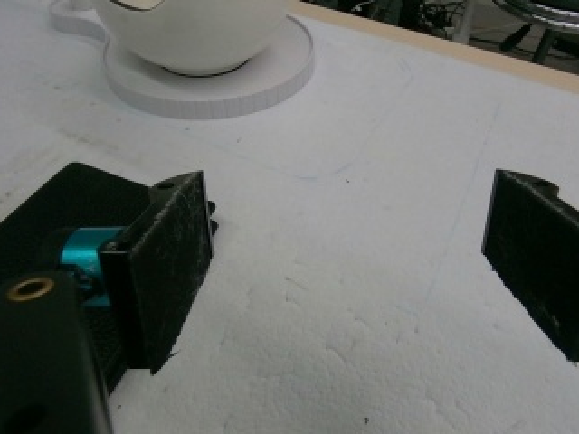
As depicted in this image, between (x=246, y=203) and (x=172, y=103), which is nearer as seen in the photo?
(x=246, y=203)

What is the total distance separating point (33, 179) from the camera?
0.242 meters

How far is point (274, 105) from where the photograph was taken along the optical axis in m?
0.290

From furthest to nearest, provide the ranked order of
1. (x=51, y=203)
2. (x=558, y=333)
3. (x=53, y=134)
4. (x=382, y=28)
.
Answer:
(x=382, y=28) > (x=53, y=134) > (x=51, y=203) > (x=558, y=333)

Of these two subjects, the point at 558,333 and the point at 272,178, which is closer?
the point at 558,333

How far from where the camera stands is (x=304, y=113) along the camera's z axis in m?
0.284

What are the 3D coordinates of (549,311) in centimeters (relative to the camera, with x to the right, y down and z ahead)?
(5.7, 2.1, 8.3)

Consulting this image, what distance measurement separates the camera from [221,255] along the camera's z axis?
204 millimetres

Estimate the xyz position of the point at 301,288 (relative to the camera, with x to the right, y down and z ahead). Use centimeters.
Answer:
(0.6, 3.4, 19.0)

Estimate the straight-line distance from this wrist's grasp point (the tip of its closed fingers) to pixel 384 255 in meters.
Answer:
0.097

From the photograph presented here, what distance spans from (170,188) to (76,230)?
0.023 meters

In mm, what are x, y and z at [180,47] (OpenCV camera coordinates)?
(-69, -107, 252)

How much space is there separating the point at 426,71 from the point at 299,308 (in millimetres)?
240

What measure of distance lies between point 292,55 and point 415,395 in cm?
26.1

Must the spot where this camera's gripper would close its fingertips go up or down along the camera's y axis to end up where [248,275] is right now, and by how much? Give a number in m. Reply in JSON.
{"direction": "down", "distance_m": 0.023}

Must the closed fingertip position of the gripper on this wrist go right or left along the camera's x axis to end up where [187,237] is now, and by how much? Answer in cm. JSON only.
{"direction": "left", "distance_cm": 4.2}

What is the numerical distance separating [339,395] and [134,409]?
0.080m

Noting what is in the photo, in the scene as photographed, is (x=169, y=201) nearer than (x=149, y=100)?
Yes

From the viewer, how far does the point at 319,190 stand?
23.3 centimetres

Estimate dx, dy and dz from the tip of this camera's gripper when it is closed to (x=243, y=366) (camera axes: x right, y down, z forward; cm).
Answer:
(-3.6, 5.6, 5.5)

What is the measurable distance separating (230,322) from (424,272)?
0.320ft

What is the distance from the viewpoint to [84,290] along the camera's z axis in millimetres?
81

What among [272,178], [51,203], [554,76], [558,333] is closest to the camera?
[558,333]

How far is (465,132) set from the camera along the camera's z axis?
10.49 inches

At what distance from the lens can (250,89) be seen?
28.1cm

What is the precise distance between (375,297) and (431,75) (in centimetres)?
21.8

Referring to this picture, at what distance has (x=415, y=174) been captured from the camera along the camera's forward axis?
24.0 cm
